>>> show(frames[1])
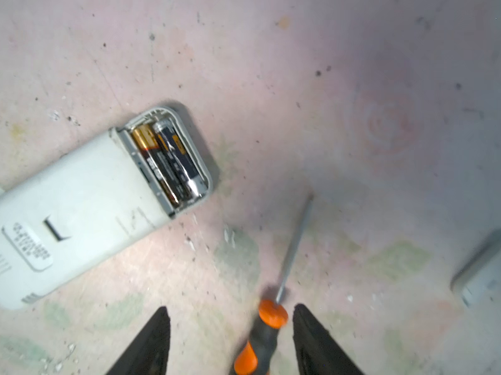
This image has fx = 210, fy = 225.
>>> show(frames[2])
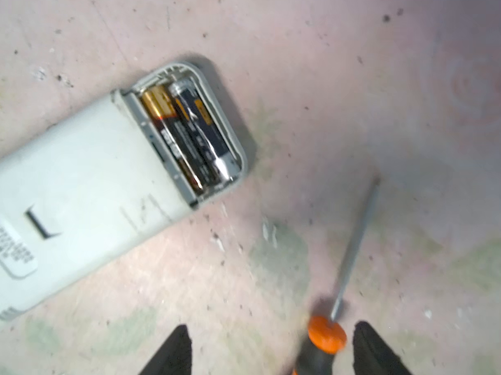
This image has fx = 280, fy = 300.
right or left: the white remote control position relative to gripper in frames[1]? left
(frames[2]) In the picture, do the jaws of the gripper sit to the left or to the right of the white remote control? right
